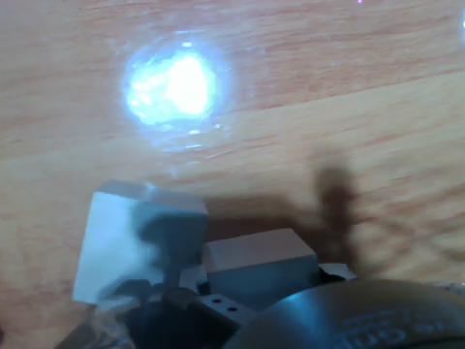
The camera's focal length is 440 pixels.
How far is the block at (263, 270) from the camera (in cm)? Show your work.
Actual size ≈ 4.2 cm
Edge pixels: (210, 281), (316, 261)
Size in the image = √((316 - 210)² + (281 - 261)²) = 108 px
Depth = focal length · actual size / size in the image = 440 · 4.2 / 108 = 17.1 cm
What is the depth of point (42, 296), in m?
0.283
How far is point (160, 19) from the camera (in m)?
0.275
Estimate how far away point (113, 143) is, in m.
0.279
